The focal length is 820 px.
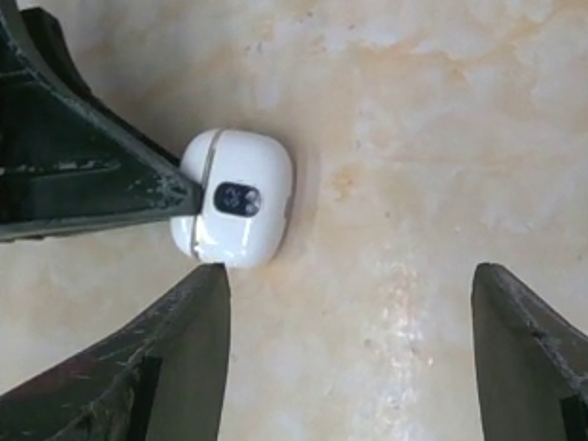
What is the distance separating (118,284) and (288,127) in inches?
4.67

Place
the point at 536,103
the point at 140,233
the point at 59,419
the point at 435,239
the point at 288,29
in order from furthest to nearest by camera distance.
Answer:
the point at 140,233, the point at 288,29, the point at 435,239, the point at 536,103, the point at 59,419

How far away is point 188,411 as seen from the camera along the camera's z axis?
11.4cm

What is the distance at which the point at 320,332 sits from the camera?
0.324 m

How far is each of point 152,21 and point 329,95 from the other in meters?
0.113

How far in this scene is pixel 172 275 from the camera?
0.374 metres

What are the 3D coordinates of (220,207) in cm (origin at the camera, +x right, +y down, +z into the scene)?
(-2.8, -0.6, 32.3)

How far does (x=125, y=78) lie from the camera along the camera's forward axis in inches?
15.74

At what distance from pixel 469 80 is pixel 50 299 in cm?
24.4

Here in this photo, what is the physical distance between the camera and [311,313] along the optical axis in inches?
12.87

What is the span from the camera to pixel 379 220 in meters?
0.310

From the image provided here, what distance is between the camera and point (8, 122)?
0.327 meters

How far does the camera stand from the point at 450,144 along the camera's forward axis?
293mm

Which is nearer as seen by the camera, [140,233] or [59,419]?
[59,419]

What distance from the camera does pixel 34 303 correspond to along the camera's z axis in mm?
430

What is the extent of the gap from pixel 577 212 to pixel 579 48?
0.056 metres

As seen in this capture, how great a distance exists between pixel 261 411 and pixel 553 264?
0.137 meters

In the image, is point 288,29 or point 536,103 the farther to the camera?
point 288,29

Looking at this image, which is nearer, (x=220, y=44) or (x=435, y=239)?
(x=435, y=239)

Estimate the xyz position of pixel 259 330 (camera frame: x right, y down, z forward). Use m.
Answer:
(-0.013, 0.044, 0.342)

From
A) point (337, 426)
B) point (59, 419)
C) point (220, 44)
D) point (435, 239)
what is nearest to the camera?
point (59, 419)

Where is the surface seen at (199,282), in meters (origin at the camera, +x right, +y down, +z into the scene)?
(-0.014, 0.010, 0.131)

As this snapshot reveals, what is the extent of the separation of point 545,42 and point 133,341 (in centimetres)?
21.1
